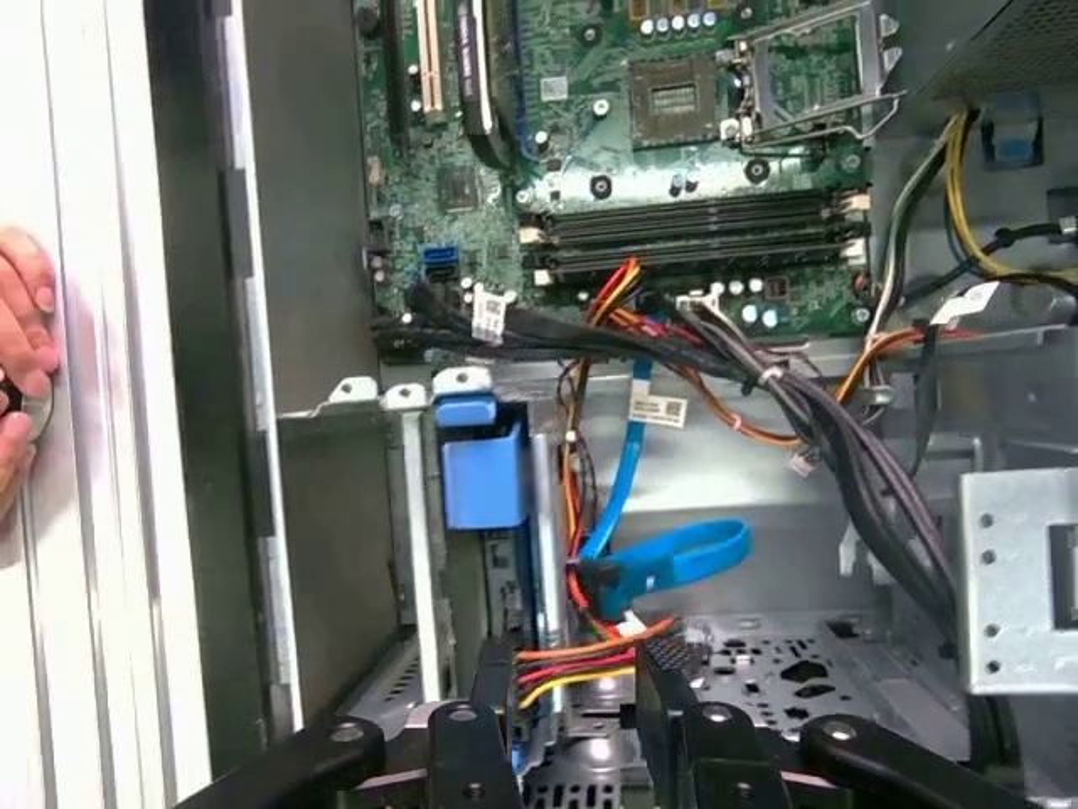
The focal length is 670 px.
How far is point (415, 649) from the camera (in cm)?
30.7
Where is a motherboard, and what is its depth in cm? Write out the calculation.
Pixel: (551, 142)
Endpoints: (368, 169), (869, 169)
Size in pixels = 869 - 368 = 501 px
Actual size ≈ 24.6 cm
Depth = focal length × actual size / size in pixels = 670 × 24.6 / 501 = 32.9 cm
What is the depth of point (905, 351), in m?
0.280
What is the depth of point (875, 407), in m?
0.293
